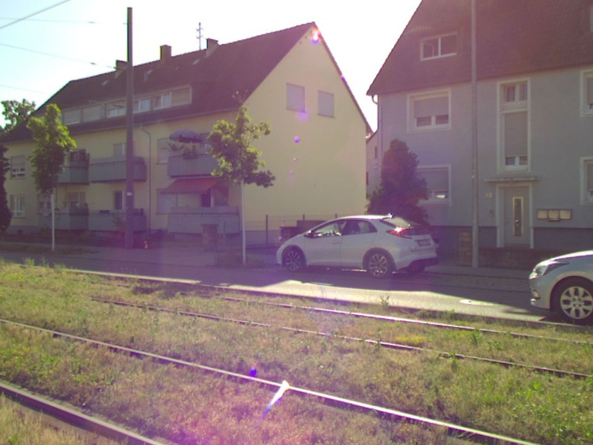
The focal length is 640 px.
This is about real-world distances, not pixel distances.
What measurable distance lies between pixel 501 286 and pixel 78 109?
32852 mm

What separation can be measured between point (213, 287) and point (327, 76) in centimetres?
2458

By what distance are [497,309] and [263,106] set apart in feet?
75.7

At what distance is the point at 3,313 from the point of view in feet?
31.4

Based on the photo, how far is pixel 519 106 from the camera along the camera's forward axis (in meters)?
22.7

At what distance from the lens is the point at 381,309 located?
10.9 metres

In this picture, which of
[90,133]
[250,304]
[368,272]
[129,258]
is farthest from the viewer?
[90,133]

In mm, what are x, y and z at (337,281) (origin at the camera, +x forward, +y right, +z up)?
(16119, 1016, -1417)

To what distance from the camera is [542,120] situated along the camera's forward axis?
71.9ft

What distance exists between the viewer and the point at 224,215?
3070cm

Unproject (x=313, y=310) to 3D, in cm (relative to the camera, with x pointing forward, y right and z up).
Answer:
(1013, 26, -135)

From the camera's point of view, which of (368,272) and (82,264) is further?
(82,264)

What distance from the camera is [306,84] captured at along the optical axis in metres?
35.3

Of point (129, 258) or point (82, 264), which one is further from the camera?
point (129, 258)

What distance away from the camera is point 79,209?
40.6m

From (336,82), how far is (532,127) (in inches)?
671

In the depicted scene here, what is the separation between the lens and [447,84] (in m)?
23.8

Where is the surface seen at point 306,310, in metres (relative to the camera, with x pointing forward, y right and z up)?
(10.16, 0.14, -1.35)

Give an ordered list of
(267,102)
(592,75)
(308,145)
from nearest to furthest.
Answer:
1. (592,75)
2. (267,102)
3. (308,145)

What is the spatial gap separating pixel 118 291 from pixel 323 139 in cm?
2477

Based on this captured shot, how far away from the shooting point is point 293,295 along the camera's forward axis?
12910mm

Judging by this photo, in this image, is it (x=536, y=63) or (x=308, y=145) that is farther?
(x=308, y=145)

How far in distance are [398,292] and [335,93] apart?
995 inches
